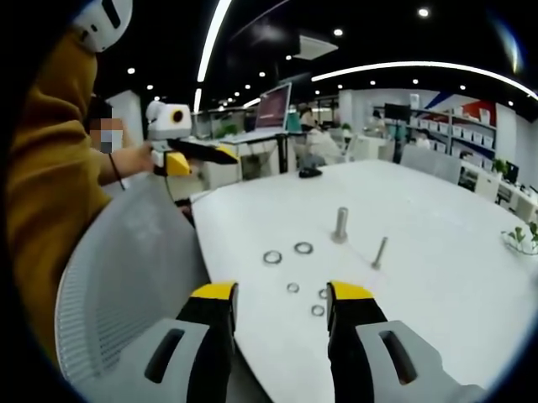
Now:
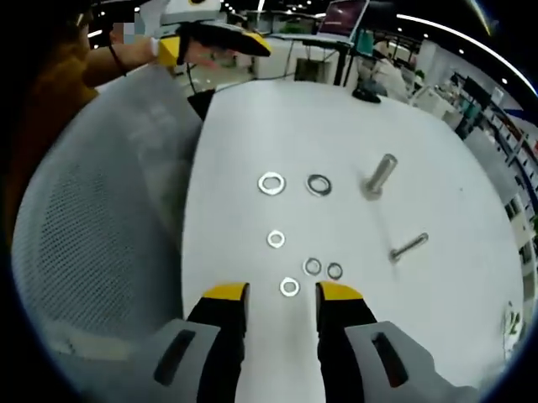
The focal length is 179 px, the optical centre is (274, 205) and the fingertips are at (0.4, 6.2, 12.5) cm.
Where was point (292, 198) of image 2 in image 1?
[289, 262]
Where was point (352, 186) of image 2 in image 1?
[326, 240]
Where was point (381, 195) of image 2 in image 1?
[347, 236]
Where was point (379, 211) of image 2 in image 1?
[351, 246]
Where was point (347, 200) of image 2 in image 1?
[326, 250]
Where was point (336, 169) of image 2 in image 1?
[310, 234]
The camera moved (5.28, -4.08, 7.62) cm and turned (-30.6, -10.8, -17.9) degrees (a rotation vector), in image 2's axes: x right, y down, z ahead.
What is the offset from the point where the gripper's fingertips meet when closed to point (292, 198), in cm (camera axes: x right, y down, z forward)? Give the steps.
Same point in image 1: (289, 262)
Lens distortion: small
Corrected for the turn = (289, 262) rotated by (30.6, 10.8, 17.9) degrees = (320, 173)
Disparity in x = 320 - 292 = 28 px
Pixels from centre = 320 - 274 = 46 px
Depth = (focal length * move right - pixels from centre * move ahead) / disparity = (179 * 5.28 - 46 * 7.62) / 28 = (945.12 - 350.52) / 28 = 594.6 / 28 = 21.2 cm
Right of the camera = (x - centre x) * depth / focal length = (292 - 274) * 21.2 / 179 = 2.1 cm
Down from the camera = (y - centre y) * depth / focal length = (198 - 205) * 21.2 / 179 = -0.8 cm
From the fingertips = (right, down, depth) - fingertips = (2.1, -0.8, 21.2) - (0.4, 6.2, 12.5) = (1.7, -7.0, 8.7) cm
Between the fingers? no
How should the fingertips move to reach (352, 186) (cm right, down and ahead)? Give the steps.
Same point in image 1: (326, 240)
Lens distortion: too large to triangulate
Depth by eye ~ 23.4 cm
Right of the camera ~ 10.9 cm
Down from the camera ~ -2.6 cm
From the fingertips = (right, down, depth) - fingertips = (10.9, -2.6, 23.4) - (0.4, 6.2, 12.5) = (10.5, -8.8, 10.9) cm
Between the fingers? no
